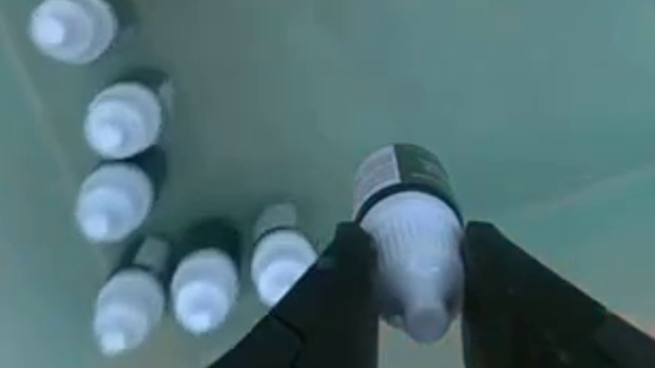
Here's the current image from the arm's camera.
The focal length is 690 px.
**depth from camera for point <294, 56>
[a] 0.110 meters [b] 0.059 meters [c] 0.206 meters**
[c] 0.206 meters

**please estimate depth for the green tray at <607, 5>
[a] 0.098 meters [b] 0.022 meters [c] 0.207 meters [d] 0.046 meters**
[c] 0.207 meters

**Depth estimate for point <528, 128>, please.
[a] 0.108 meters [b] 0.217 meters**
[b] 0.217 meters

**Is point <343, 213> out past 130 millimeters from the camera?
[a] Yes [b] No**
[a] Yes

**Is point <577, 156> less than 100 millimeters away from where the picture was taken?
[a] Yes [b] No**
[b] No

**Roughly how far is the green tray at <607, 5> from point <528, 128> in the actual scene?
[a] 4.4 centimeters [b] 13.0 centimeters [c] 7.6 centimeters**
[a] 4.4 centimeters

